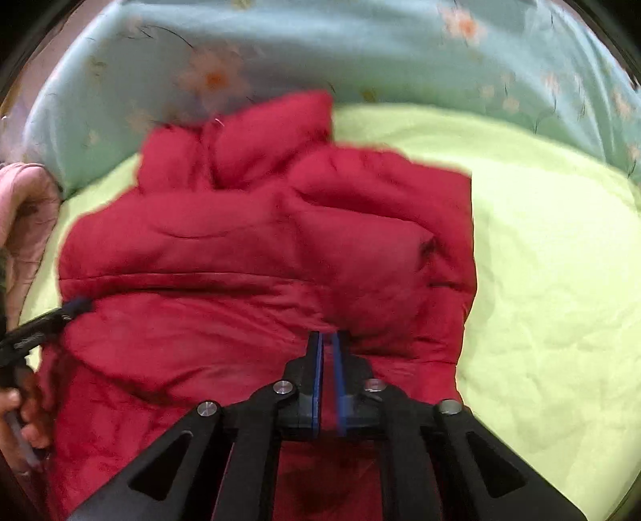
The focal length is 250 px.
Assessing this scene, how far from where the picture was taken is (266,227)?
0.14 meters

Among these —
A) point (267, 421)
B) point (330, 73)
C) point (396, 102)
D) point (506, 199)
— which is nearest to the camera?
point (267, 421)

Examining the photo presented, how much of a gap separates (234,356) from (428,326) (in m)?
0.10

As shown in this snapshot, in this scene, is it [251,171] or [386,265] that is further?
[251,171]

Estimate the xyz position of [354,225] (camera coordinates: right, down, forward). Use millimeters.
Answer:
(15, -25, 125)

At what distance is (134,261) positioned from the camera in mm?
129

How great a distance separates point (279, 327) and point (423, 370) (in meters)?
0.08

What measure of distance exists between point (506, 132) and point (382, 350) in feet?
1.07

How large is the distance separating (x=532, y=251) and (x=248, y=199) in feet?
0.75

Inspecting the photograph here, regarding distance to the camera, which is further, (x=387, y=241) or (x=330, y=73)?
(x=330, y=73)

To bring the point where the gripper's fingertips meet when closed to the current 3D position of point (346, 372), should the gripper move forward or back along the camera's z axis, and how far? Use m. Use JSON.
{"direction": "back", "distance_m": 0.040}

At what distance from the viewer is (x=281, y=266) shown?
0.14 meters

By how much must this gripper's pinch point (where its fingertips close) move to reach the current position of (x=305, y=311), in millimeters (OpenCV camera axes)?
(-11, -16, 3)

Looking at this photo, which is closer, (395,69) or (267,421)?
(267,421)

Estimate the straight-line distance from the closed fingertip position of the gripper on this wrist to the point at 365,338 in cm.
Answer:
2.2

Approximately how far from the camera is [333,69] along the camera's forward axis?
214 millimetres

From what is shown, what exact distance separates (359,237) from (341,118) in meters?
0.22

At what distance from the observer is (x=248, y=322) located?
132 millimetres

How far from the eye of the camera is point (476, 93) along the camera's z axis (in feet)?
0.68

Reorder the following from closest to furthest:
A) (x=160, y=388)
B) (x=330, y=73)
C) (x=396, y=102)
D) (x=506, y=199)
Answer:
(x=160, y=388) < (x=506, y=199) < (x=330, y=73) < (x=396, y=102)

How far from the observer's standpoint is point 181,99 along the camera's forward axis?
237 millimetres

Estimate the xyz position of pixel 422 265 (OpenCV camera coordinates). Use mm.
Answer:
(50, -4, 119)

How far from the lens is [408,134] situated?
24.2cm

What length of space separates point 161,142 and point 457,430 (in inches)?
14.57

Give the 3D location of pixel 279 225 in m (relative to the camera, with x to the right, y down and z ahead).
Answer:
(-0.026, -0.027, 0.138)

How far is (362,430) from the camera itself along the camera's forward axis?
64 mm

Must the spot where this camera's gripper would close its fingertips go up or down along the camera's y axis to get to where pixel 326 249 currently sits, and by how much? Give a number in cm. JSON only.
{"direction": "up", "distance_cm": 4.9}
